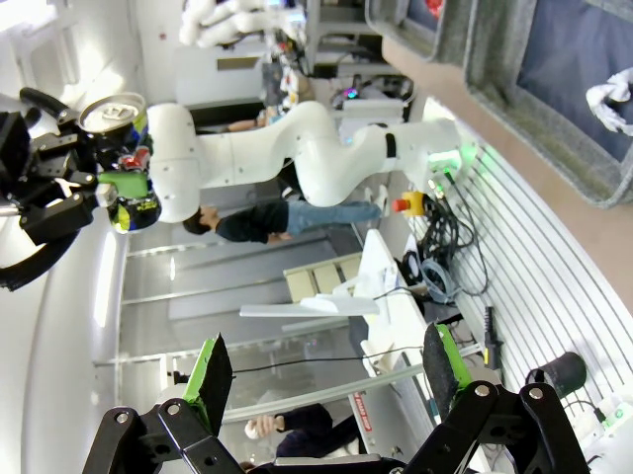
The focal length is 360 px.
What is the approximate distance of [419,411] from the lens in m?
0.97

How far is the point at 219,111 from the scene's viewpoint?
4.92 metres

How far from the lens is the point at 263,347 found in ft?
9.93

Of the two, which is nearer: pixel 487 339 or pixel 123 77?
pixel 487 339

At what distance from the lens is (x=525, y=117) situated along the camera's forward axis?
0.42 m

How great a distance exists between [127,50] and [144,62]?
0.82 meters

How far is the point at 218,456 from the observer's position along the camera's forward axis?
0.265 ft

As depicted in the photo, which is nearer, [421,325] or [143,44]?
[421,325]

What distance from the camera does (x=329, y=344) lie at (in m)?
3.16

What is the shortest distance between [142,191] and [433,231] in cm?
83.0

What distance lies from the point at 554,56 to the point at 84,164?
53.5 cm

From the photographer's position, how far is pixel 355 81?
7.775ft

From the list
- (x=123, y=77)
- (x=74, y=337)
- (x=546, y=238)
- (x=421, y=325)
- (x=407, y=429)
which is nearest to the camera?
(x=546, y=238)

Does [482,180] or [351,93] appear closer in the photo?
[482,180]

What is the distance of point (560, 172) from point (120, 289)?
11.278 ft

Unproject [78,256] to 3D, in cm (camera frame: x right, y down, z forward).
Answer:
(-178.8, 5.0, 236.4)

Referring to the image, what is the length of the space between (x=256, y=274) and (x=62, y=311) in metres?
1.97

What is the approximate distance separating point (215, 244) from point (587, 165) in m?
3.71

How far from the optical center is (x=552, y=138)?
0.38m

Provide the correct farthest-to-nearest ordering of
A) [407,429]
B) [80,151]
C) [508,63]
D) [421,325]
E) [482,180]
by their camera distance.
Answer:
[407,429] > [421,325] > [482,180] > [508,63] > [80,151]

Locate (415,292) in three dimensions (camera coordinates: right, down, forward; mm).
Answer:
(303, 128, 1043)

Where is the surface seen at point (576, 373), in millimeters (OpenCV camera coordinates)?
(466, 221, 498)

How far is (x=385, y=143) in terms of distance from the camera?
76.5cm
